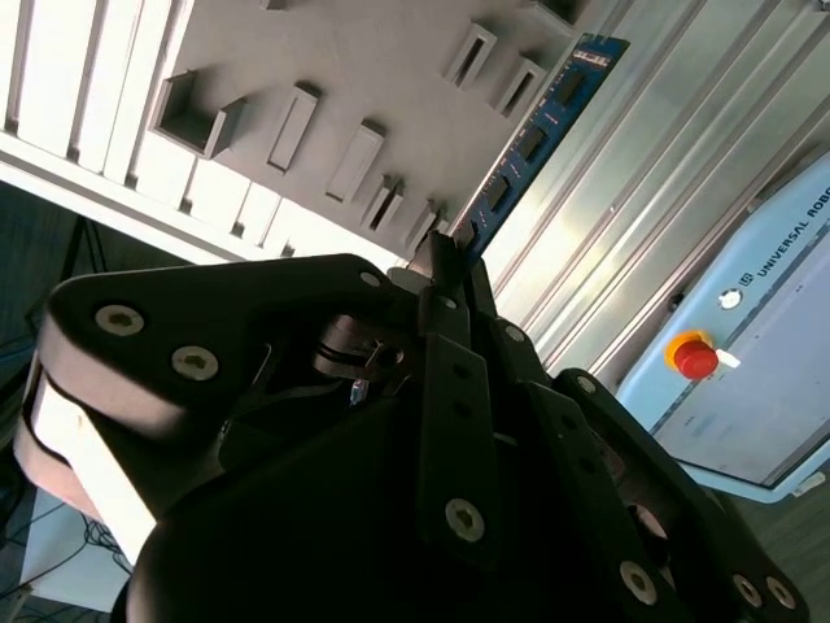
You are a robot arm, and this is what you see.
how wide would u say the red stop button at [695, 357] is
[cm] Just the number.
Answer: 2.8
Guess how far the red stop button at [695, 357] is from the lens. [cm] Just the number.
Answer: 37.7
